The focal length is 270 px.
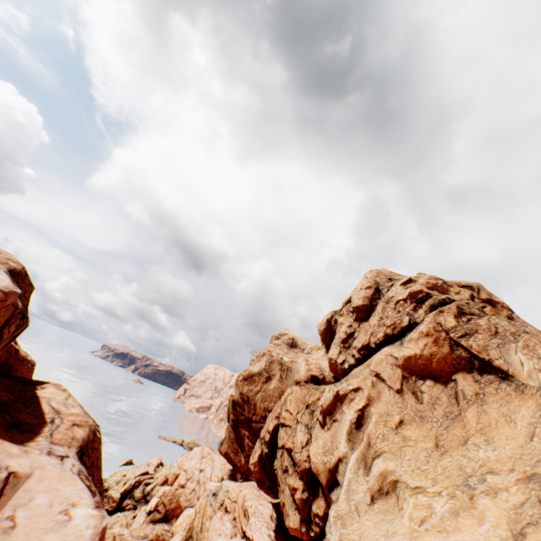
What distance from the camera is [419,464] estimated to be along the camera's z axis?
12.8 m

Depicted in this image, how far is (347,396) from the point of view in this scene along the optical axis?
1669 centimetres

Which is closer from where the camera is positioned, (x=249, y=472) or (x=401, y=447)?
(x=401, y=447)

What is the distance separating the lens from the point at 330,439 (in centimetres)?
1577

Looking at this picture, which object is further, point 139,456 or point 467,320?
point 139,456

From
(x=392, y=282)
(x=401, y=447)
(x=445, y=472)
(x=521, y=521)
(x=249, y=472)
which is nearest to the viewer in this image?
(x=521, y=521)

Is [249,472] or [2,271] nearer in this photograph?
[2,271]

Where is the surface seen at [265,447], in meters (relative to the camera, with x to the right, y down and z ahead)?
(-0.43, 13.72, 20.95)

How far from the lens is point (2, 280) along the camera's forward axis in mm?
18266

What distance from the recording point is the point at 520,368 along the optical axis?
16875mm

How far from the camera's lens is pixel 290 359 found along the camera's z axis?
105ft

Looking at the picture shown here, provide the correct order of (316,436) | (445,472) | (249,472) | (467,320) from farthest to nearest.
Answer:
(249,472)
(467,320)
(316,436)
(445,472)

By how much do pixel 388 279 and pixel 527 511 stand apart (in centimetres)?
1879

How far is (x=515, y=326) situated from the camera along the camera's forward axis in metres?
19.9

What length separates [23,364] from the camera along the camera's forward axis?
27.7 metres

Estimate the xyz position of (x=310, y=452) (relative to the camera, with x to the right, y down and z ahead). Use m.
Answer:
(2.44, 11.09, 16.47)

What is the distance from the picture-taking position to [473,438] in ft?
45.5

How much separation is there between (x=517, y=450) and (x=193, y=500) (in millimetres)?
41914

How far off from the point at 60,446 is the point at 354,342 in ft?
69.0

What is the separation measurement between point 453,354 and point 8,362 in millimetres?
38500

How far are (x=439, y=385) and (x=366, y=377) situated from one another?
463 cm

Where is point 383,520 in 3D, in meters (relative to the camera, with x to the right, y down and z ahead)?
(4.66, 10.32, 11.17)

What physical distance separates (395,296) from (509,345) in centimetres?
768
